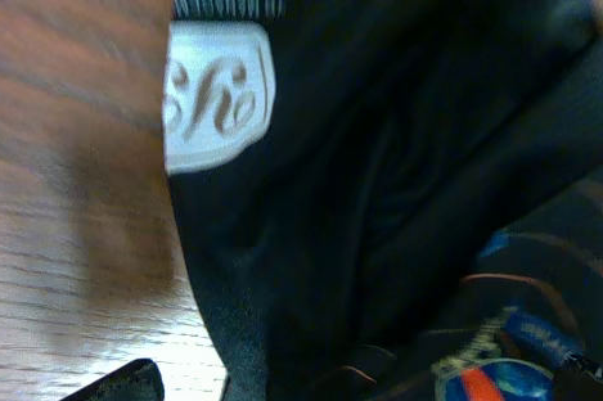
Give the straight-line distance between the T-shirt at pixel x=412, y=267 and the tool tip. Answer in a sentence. From the fingertips, the distance to the T-shirt at pixel x=412, y=267 comes to 0.047 metres.
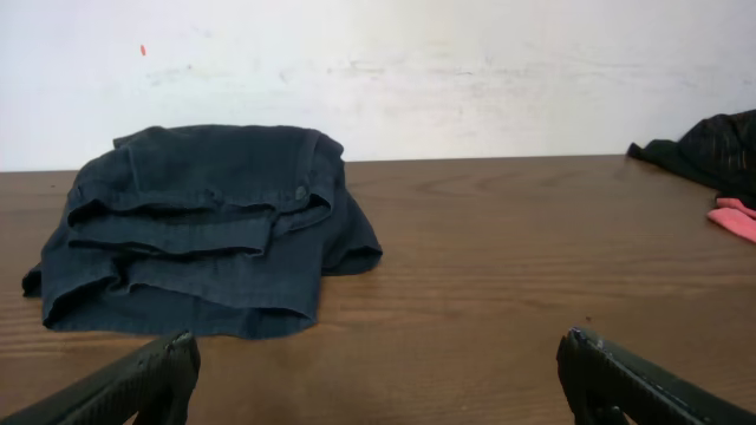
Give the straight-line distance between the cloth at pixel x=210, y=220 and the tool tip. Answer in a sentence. From the fingertips, the distance to the cloth at pixel x=210, y=220 comes to 0.314 metres.
